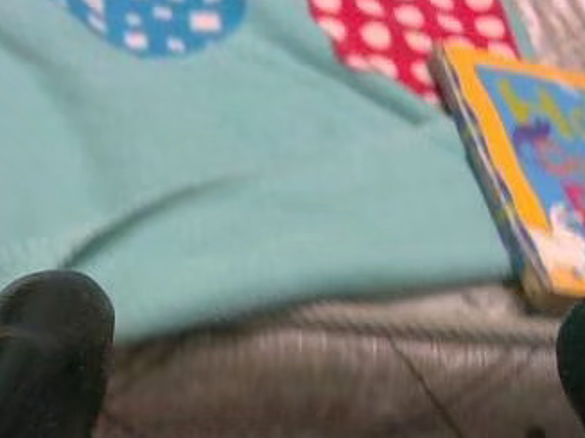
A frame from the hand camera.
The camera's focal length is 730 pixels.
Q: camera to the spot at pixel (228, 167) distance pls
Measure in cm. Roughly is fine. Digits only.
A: 33
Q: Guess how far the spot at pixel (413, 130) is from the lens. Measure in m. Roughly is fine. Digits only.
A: 0.38
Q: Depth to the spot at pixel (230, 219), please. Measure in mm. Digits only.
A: 297
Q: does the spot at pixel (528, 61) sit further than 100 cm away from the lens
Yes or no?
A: no
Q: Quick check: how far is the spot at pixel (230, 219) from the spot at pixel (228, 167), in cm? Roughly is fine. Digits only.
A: 4
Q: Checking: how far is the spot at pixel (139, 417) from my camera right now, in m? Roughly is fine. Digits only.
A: 0.28
